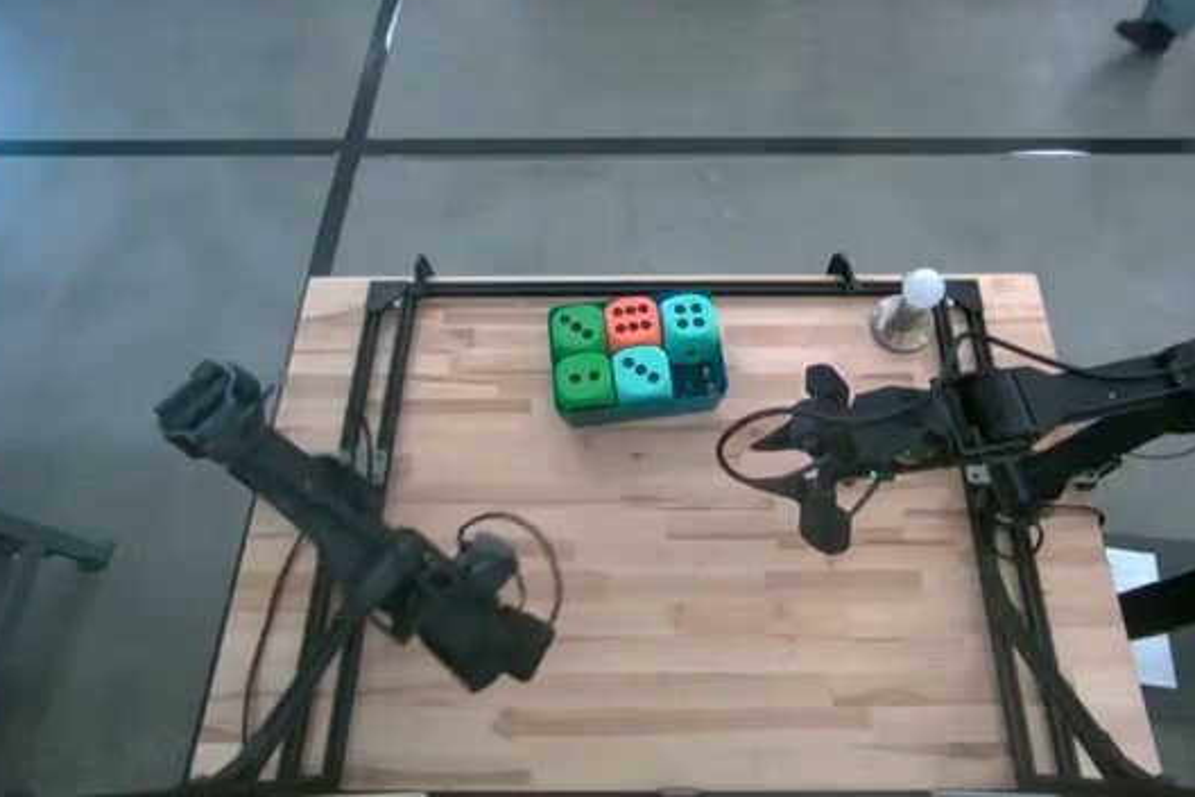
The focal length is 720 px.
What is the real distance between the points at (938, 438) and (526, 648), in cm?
44.2
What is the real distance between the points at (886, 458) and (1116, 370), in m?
0.213
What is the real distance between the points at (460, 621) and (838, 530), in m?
0.354
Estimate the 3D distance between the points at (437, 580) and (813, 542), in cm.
34.6
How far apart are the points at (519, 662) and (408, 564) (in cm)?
17.7
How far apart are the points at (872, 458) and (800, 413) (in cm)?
7.8
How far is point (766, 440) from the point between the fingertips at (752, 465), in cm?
3.1
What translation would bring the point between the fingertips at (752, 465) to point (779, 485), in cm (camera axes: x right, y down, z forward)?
2.1, 1.5, -4.8
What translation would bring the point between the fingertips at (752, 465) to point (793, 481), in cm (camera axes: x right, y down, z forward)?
3.0, 0.8, -7.0
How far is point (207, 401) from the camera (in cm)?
67.2
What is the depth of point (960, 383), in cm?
65.1
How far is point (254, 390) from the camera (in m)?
0.679
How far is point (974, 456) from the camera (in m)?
0.612
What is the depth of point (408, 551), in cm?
61.2
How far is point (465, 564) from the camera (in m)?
0.754
